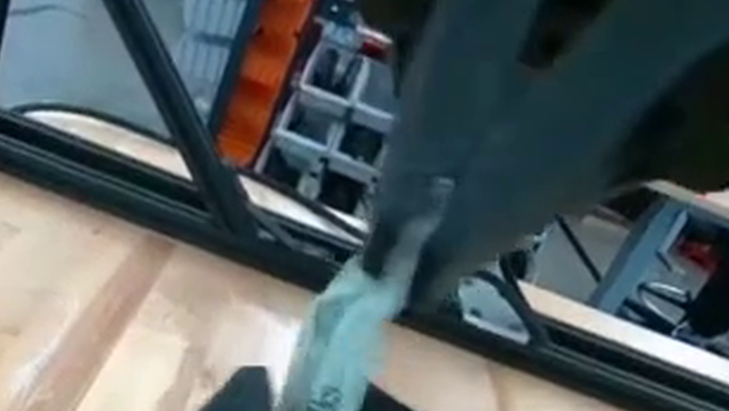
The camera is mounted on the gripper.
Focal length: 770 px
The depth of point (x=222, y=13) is 242 cm.
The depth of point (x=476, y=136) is 10 cm.
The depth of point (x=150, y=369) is 39 cm.
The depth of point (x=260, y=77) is 245 cm.
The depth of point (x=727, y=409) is 62 cm.
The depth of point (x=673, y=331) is 291 cm.
